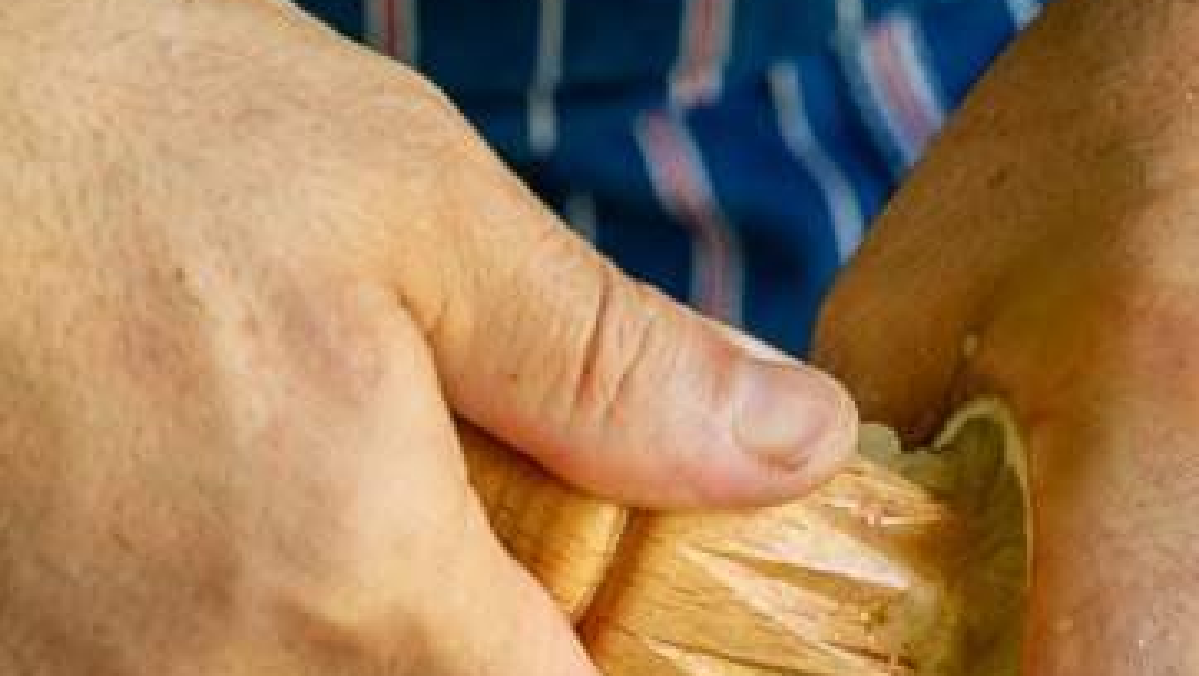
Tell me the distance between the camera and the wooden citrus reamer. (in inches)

around 28 in

